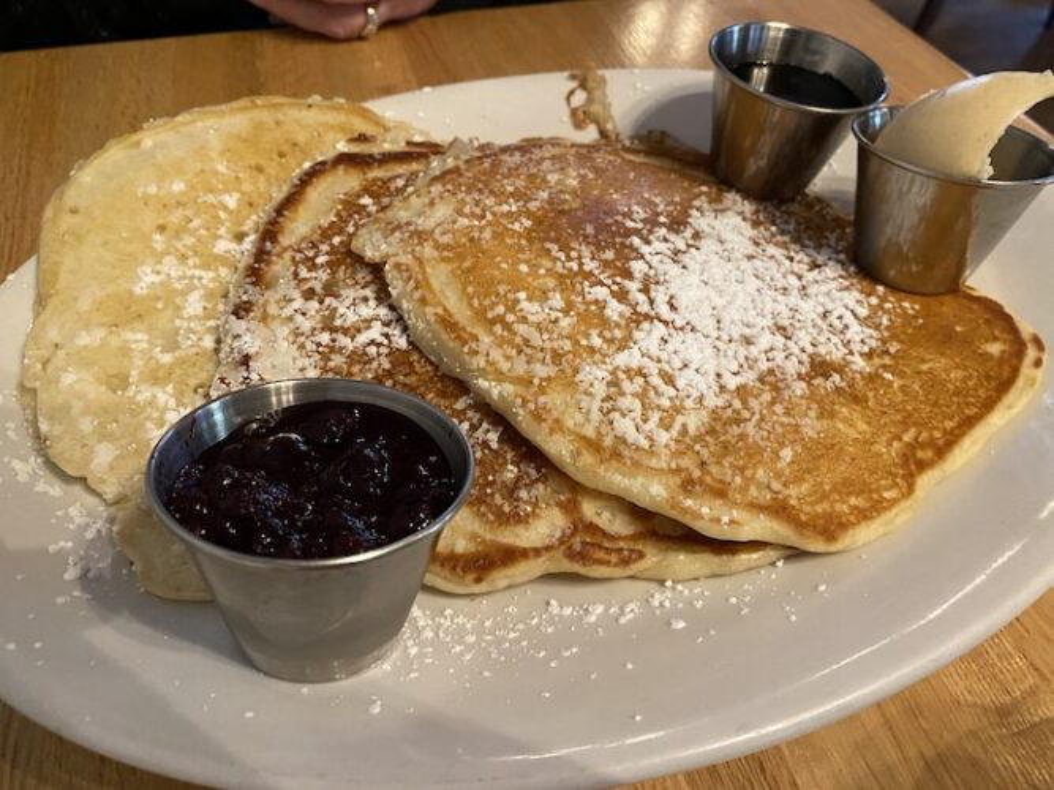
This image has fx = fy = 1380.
[request] Guess how far the stack of pancake at <522, 337> is from the lens. A rough figure will do.
[reply] 32 centimetres.
[request] Which has the lower depth value, the blueberry compote or the dark syrup in cup at <797, 84>?
[reply] The blueberry compote.
[request] Pick the nearer of the golden brown pancake at <370, 342> and the stainless steel cup at <307, 591>.
[reply] The stainless steel cup.
[request] From where this photo was taken, how far away is point <557, 577>? A rough figure will do.
[reply] 31 centimetres.
[request] If I'm looking through this camera, how far away is point <75, 455>? A rough figure will do.
[reply] 31 centimetres.
